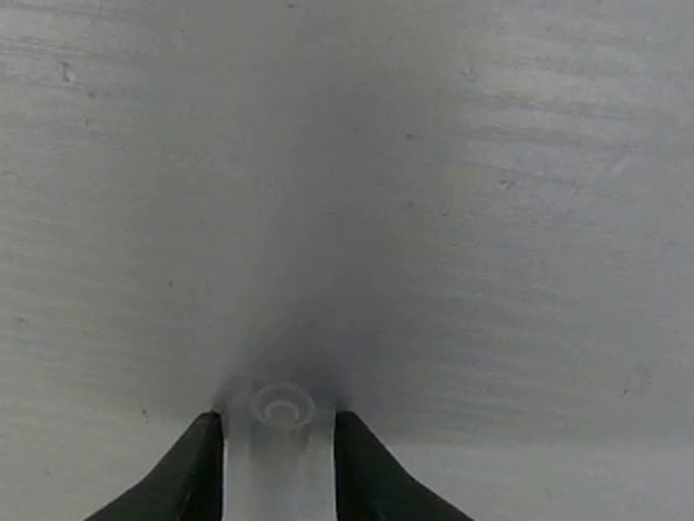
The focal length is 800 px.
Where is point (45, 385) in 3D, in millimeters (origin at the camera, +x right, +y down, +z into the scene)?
(-56, 23, 144)

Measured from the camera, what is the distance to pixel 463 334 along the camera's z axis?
0.450 ft

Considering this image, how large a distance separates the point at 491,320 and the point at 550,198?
0.079 ft

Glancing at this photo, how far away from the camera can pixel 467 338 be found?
0.137m

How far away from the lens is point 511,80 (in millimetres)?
112

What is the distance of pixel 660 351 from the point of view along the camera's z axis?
0.139m

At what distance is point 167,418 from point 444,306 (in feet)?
0.186

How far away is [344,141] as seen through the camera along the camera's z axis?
0.117m

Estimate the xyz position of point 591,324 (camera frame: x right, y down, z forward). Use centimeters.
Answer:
(4.0, 1.1, 13.6)

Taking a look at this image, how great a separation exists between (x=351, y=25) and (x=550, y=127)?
3.2 cm

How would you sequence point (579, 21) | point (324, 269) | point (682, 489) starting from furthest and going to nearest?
point (682, 489), point (324, 269), point (579, 21)

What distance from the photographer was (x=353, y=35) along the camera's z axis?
0.109 m

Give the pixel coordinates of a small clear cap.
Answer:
[277, 491]

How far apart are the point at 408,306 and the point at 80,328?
0.057m

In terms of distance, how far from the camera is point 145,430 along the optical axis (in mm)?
150

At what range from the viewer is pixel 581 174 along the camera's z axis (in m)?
0.120

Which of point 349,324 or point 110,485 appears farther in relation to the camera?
point 110,485

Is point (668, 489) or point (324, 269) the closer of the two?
point (324, 269)
